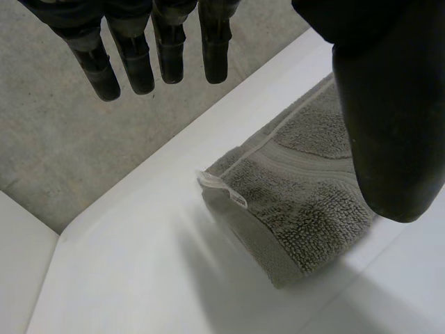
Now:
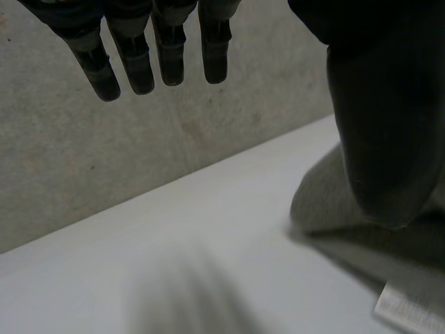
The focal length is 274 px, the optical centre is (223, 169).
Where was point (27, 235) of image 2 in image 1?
[119, 172]
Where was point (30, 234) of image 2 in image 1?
[121, 171]
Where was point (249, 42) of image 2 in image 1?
out of view
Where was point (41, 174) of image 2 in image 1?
[112, 113]
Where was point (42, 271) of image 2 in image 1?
[153, 187]
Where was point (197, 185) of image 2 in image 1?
[258, 84]
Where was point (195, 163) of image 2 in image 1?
[245, 69]
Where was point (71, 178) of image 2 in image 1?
[138, 111]
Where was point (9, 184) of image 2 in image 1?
[89, 130]
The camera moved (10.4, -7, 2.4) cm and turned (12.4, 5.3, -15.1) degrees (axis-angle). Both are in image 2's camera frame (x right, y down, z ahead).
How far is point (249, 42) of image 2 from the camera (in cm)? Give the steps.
Match in image 1: out of view, so can't triangulate
Estimated depth: about 68.9 cm
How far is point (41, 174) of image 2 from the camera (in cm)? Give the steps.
Match in image 1: (112, 113)
Lens distortion: small
With the camera's turn undone = (112, 113) rotated by (-12.4, -5.3, 15.1) degrees = (97, 141)
Disparity in x = 97 - 41 = 56 px
Pixels from centre = 97 - 223 = -126 px
Depth = (focal length * move right - pixels from centre * move ahead) / disparity = (274 * 10.4 - (-126) * 2.4) / 56 = (2849.6 - (-302.4)) / 56 = 3152 / 56 = 56.3 cm
